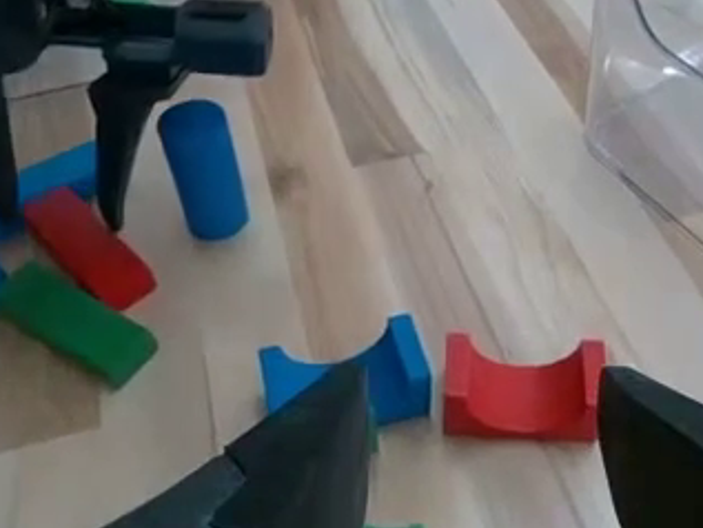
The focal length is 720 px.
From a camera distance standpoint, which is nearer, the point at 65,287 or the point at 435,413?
the point at 435,413

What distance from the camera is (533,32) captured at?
44.8cm

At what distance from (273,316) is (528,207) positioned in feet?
0.45

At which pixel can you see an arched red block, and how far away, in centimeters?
(526,393), 27.5 centimeters

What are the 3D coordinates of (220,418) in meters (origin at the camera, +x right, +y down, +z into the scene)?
(-0.051, 0.062, 0.292)

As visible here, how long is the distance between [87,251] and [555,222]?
0.22 m

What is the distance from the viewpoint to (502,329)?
0.31 meters

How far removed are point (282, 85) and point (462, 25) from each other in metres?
0.12

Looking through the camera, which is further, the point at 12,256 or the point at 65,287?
the point at 12,256

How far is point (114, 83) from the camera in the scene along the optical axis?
0.940 feet

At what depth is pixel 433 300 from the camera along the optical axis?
32.0 cm

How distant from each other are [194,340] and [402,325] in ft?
0.32

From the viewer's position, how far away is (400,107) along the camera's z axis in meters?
0.41

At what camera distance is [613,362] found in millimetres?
292

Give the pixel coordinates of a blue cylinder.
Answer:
(205, 167)

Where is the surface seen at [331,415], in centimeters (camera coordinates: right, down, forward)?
(-0.2, 1.8, 8.6)

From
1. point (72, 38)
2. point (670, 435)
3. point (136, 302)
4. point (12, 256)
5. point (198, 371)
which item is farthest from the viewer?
point (12, 256)

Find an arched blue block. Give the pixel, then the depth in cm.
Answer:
[400,380], 27.3 cm

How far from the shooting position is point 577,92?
407 mm

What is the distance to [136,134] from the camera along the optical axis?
0.991ft
